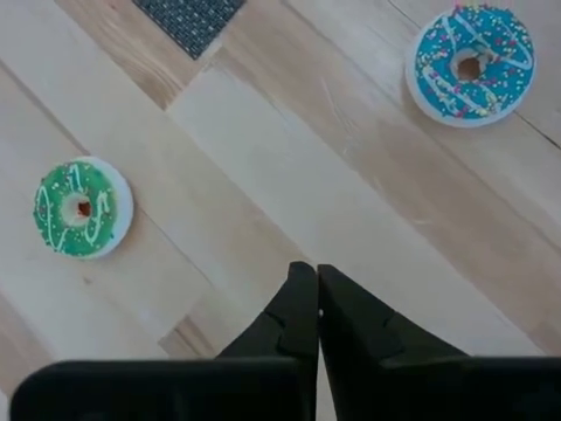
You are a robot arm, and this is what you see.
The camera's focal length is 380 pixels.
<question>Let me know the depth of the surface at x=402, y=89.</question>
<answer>~17.0 centimeters</answer>
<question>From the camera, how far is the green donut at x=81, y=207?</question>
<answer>~18.6 centimeters</answer>
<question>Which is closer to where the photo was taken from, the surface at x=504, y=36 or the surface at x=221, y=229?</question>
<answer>the surface at x=504, y=36</answer>
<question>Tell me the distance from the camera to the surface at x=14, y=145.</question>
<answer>~20.4 centimeters</answer>
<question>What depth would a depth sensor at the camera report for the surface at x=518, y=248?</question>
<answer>~16.2 centimeters</answer>
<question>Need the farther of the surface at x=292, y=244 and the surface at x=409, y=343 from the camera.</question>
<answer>the surface at x=292, y=244</answer>
